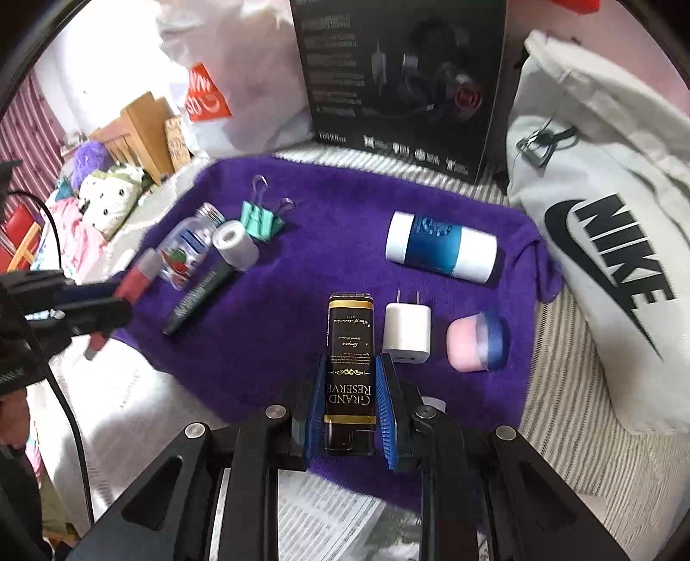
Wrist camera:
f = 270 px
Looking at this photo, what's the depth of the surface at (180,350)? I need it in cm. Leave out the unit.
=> 17.3
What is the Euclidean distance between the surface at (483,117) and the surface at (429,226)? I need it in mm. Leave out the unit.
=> 132
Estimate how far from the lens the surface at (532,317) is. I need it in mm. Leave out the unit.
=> 130
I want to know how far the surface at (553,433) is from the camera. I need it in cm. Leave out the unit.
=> 12.2
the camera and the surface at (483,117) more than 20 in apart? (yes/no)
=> no
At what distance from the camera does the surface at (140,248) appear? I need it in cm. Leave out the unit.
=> 19.5
